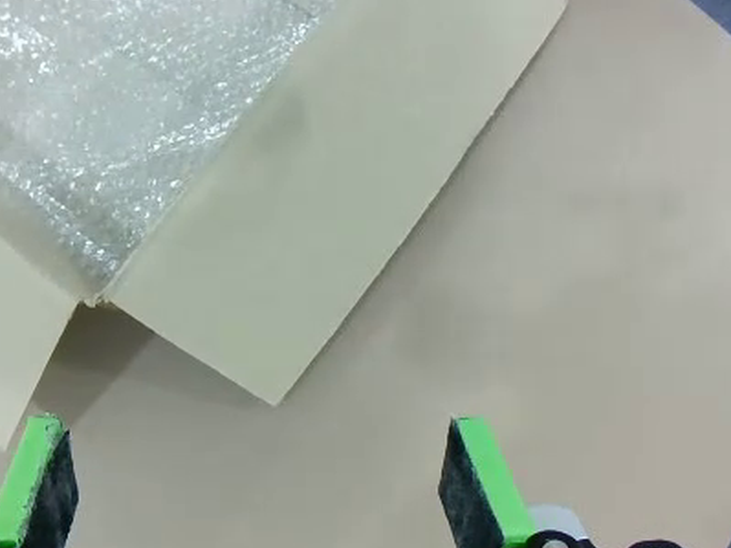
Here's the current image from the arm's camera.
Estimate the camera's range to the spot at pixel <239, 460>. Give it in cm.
38.6 cm
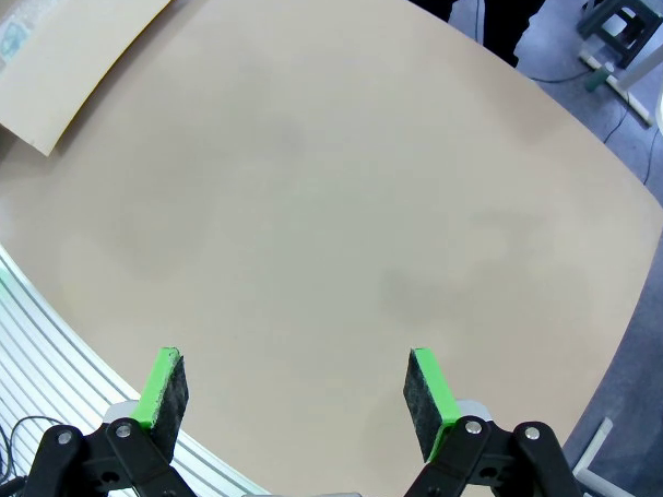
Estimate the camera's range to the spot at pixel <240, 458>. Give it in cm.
37.1 cm
